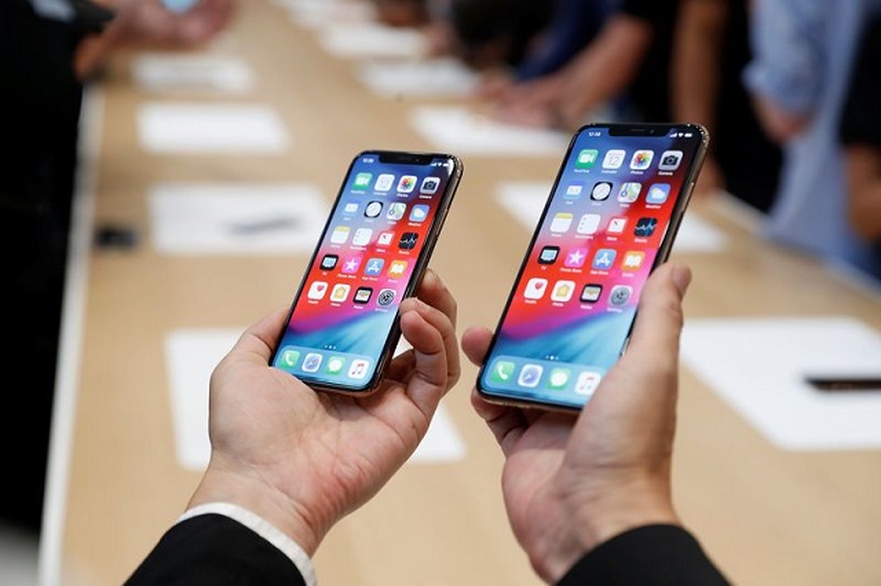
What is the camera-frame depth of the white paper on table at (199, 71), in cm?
298.6
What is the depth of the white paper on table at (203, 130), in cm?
234.3
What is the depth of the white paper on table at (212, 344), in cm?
133.9
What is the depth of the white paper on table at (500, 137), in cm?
241.6
